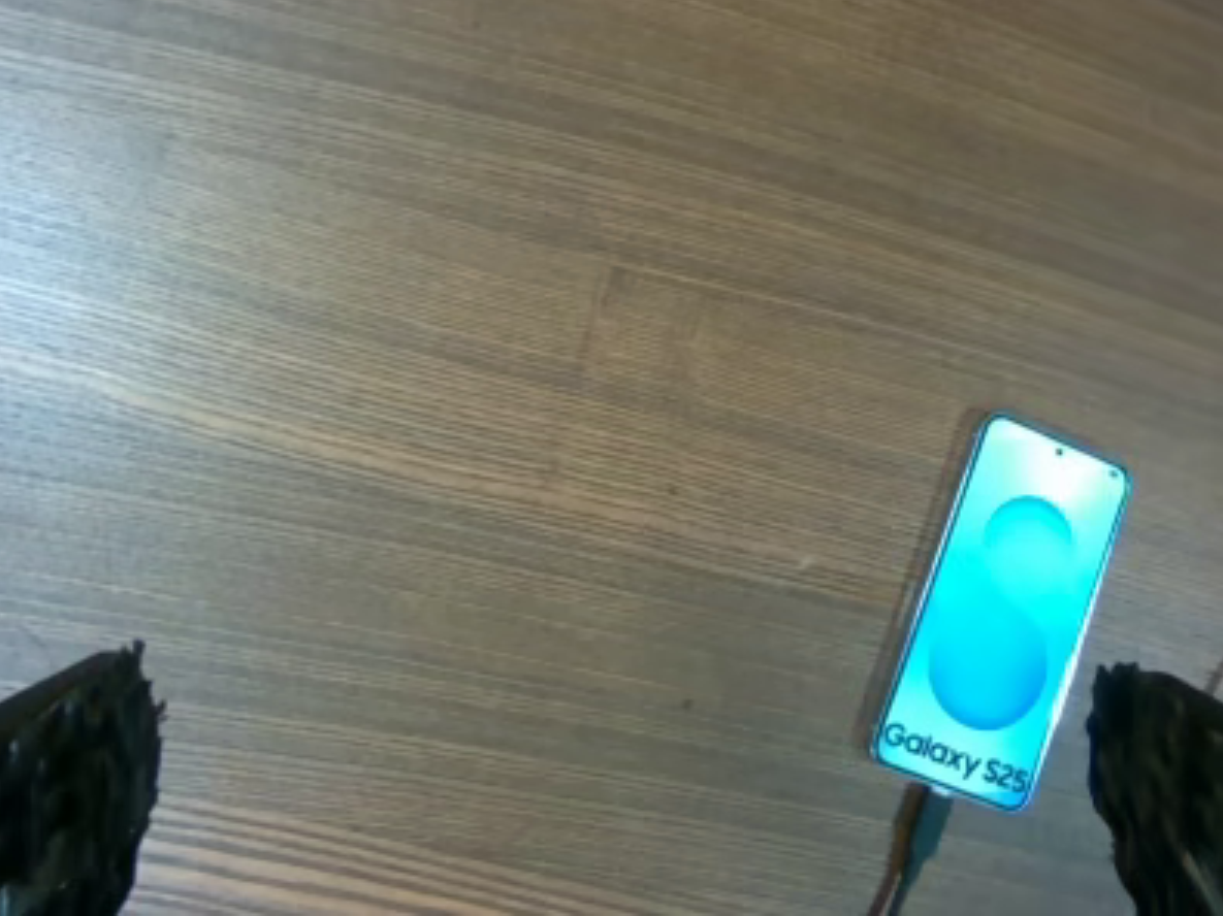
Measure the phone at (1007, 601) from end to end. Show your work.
True span ≈ 14.6 cm
Edge pixels: (944, 790), (1061, 440)
Span in the image = sqrt((1061 - 944)^2 + (790 - 440)^2) = 369 px
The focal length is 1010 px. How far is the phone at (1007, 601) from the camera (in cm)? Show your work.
Depth = focal length * true span / span in the image = 1010 * 14.6 / 369 = 40.0 cm
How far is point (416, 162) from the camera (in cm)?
37.6
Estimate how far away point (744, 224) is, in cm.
39.9
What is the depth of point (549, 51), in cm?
39.0
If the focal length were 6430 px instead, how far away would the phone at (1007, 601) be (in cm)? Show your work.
Depth = focal length * true span / span in the image = 6430 * 14.6 / 369 = 254.4 cm
